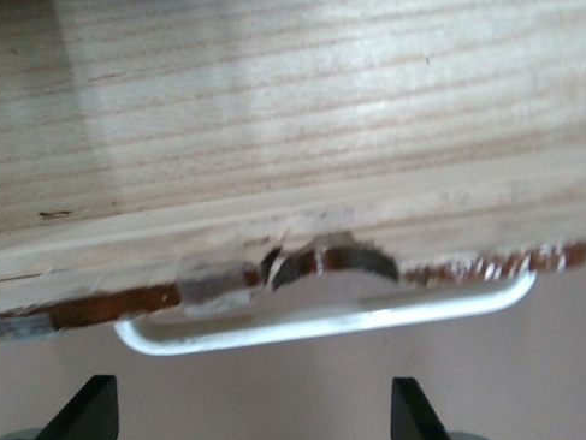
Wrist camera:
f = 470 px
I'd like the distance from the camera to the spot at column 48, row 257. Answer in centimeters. 16.5
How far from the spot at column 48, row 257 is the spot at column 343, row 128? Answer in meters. 0.123
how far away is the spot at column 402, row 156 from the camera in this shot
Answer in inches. 7.7
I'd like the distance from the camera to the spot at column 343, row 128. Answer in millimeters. 192
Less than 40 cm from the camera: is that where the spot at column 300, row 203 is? Yes.
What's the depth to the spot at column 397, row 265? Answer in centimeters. 14.0
